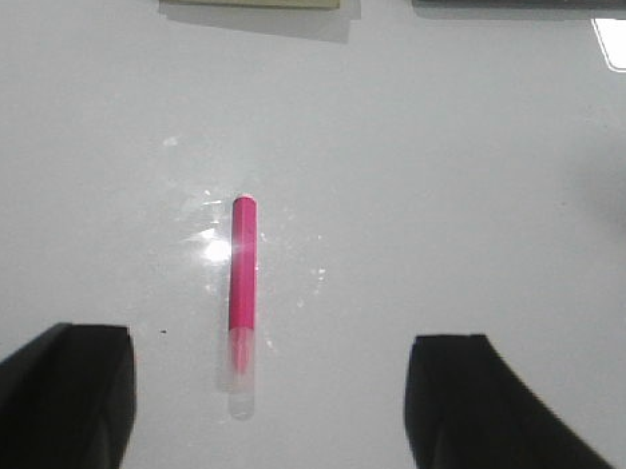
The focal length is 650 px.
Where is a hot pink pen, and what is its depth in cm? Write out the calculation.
Pixel: (244, 217)
Endpoints: (240, 392), (244, 195)
Apparent size = √((244 − 240)² + (392 − 195)²) = 197 px
Real size ≈ 12.8 cm
Depth = focal length × real size / apparent size = 650 × 12.8 / 197 = 42.2 cm
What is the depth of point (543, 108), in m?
0.497
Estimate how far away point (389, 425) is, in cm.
36.9
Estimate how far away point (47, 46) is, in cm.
52.0
